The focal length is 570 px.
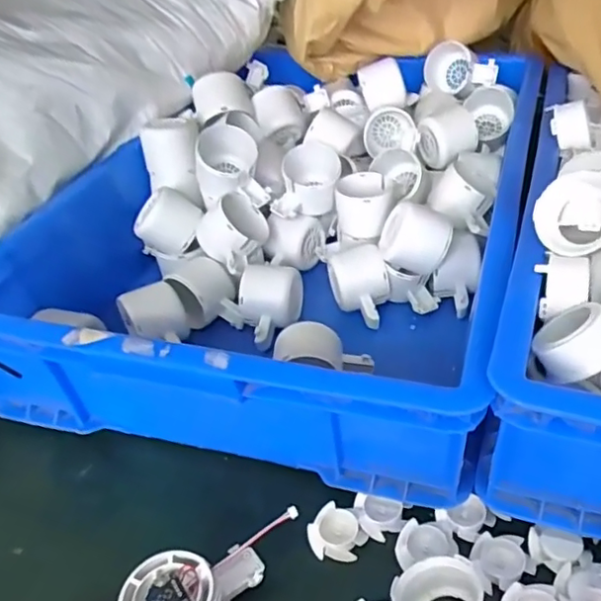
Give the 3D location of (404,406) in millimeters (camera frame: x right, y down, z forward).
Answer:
(63, 64, 334)

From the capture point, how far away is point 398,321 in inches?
21.71

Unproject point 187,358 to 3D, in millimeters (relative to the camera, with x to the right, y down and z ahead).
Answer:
(-71, 38, 370)

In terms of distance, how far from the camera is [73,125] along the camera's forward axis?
23.49 inches

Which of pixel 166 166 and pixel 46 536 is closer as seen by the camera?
pixel 46 536

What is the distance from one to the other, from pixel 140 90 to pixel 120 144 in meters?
0.060

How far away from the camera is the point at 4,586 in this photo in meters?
0.396

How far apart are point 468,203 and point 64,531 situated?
44.6 cm

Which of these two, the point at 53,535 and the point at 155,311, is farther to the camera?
the point at 155,311

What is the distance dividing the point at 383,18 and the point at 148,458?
56.3 cm

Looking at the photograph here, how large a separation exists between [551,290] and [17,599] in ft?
1.366

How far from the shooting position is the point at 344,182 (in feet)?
1.941

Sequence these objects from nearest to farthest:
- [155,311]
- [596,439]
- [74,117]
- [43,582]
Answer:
[596,439] → [43,582] → [155,311] → [74,117]

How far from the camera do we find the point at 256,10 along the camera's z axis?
28.58 inches

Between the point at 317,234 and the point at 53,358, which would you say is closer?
the point at 53,358

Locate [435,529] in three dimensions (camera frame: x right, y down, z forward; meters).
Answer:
(0.092, 0.157, 0.371)

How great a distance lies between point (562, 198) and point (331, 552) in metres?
0.300

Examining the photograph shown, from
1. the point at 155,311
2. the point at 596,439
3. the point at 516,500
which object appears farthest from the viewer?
the point at 155,311

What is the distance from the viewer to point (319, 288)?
592 mm

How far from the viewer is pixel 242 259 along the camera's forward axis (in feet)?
1.875

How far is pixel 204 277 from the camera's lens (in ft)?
1.866

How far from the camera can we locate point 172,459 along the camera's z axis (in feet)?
1.533

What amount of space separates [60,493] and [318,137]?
1.421 ft
